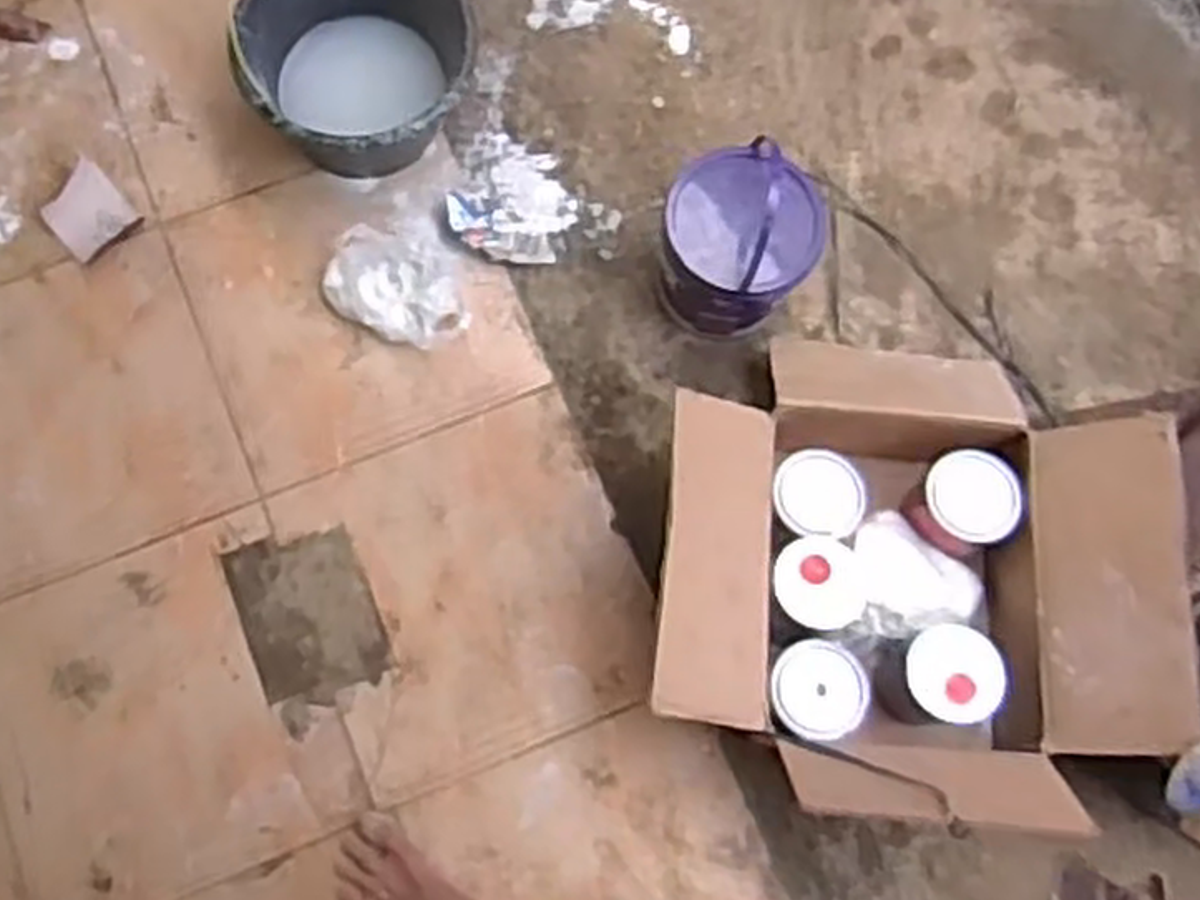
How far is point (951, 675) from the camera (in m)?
1.325
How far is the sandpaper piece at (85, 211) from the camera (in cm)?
166.7
